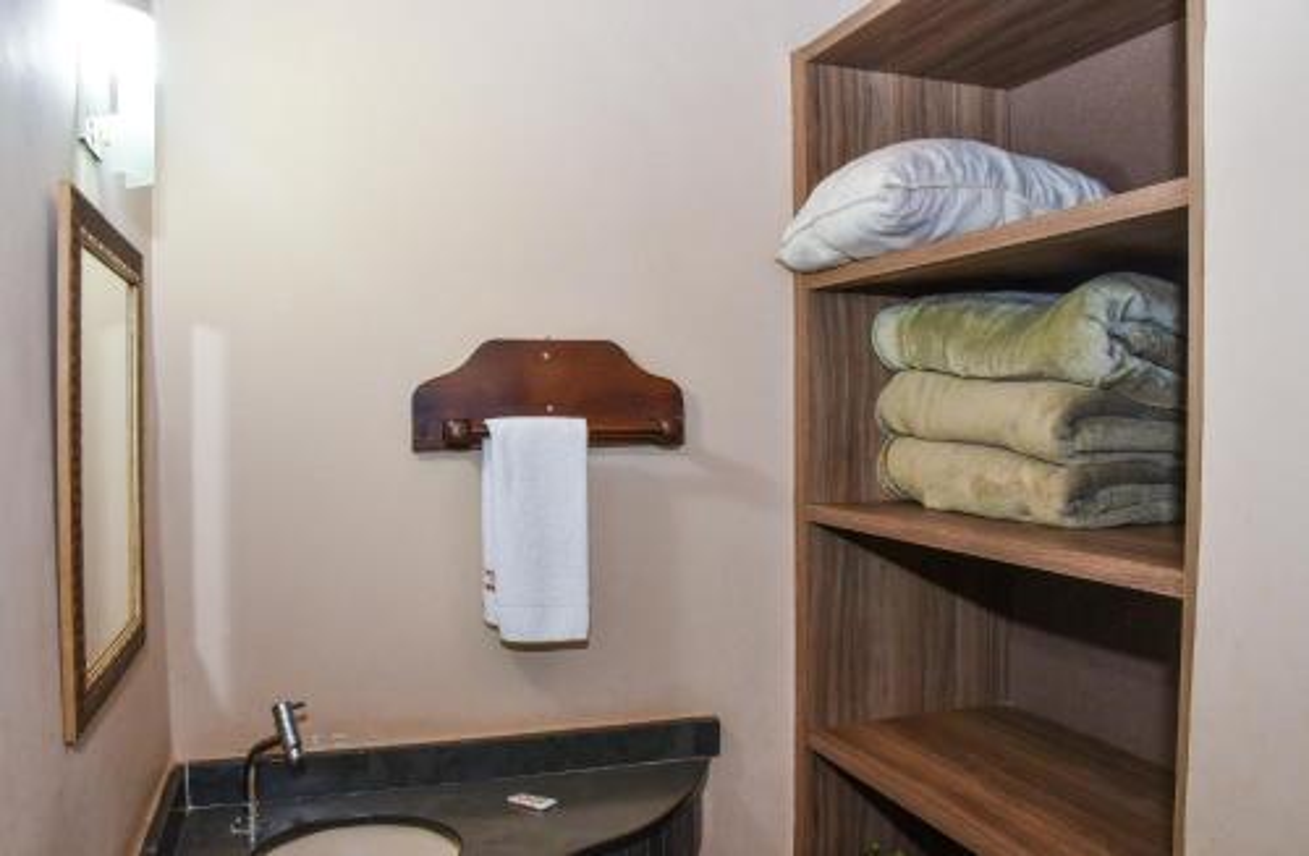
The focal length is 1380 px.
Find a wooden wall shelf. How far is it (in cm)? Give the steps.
Location: (1040, 247)
Opposite edges: (805, 286), (1184, 221)
Span in the image = √((1184 - 805)² + (286 - 221)²) = 385 px
True span ≈ 54.9 cm
Depth = focal length × true span / span in the image = 1380 × 54.9 / 385 = 196.8 cm
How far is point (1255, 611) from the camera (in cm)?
157.9
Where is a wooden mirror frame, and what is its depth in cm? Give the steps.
Location: (66, 430)
Opposite edges: (71, 744), (92, 210)
Span in the image = √((92 - 71)² + (744 - 210)²) = 534 px
True span ≈ 63.4 cm
Depth = focal length × true span / span in the image = 1380 × 63.4 / 534 = 163.8 cm
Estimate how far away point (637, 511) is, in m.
2.413
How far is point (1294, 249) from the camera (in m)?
1.526
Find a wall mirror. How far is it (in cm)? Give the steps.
Location: (95, 462)
Opposite edges: (74, 189), (85, 729)
Span in the image = √((85 - 74)² + (729 - 189)²) = 540 px
True span ≈ 67.9 cm
Depth = focal length × true span / span in the image = 1380 × 67.9 / 540 = 173.5 cm
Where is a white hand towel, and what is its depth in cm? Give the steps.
Location: (535, 530)
Opposite edges: (532, 417), (537, 642)
Span in the image = √((537 - 532)² + (642 - 417)²) = 225 px
True span ≈ 36.5 cm
Depth = focal length × true span / span in the image = 1380 × 36.5 / 225 = 223.9 cm
